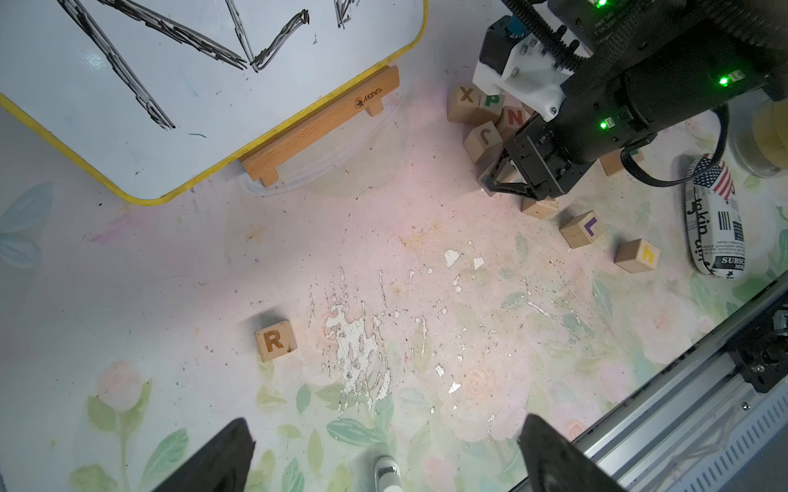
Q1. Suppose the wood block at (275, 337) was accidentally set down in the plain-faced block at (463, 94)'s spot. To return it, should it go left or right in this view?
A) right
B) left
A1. B) left

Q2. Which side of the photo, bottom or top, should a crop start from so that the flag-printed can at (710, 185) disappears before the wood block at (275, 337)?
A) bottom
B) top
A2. B) top

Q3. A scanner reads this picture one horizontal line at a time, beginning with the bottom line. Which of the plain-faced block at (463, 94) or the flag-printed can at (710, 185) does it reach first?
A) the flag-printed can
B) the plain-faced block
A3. A) the flag-printed can

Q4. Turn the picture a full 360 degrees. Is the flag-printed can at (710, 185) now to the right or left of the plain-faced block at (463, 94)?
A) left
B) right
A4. B) right

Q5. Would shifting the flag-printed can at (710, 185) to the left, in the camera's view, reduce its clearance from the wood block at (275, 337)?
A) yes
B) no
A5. A) yes

